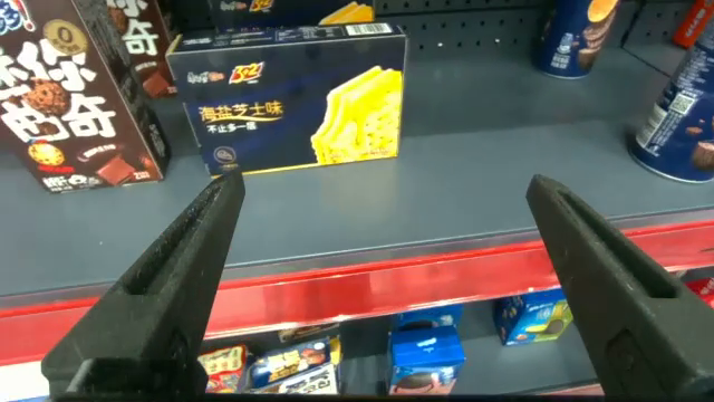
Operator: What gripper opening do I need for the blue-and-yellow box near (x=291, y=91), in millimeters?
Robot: 96 millimeters
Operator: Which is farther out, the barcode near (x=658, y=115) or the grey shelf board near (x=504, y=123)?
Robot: the grey shelf board
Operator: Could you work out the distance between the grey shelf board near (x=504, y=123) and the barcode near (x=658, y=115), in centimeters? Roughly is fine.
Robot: 11 centimeters
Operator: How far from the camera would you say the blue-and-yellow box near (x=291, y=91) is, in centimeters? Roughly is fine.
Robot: 24 centimeters
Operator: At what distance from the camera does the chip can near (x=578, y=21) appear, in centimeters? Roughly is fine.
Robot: 38 centimeters
